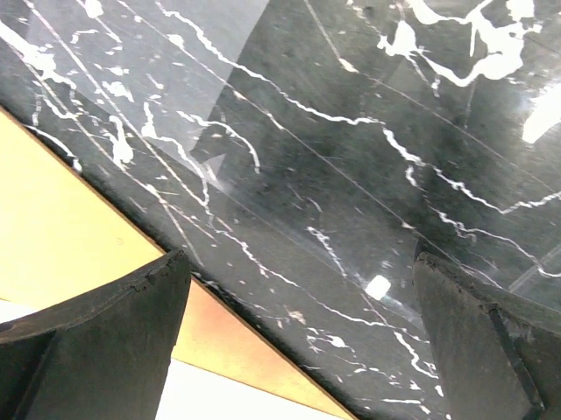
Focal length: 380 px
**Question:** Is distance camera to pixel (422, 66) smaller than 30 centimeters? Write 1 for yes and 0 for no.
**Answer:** 1

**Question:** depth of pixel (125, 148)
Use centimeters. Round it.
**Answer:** 17 centimeters

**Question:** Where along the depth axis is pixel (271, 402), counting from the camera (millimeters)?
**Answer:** 204 millimeters

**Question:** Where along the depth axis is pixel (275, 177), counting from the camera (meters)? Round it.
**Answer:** 0.15 meters

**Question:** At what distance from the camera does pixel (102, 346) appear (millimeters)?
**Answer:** 88 millimeters

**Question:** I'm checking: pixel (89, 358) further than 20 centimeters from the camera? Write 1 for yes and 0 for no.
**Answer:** 0

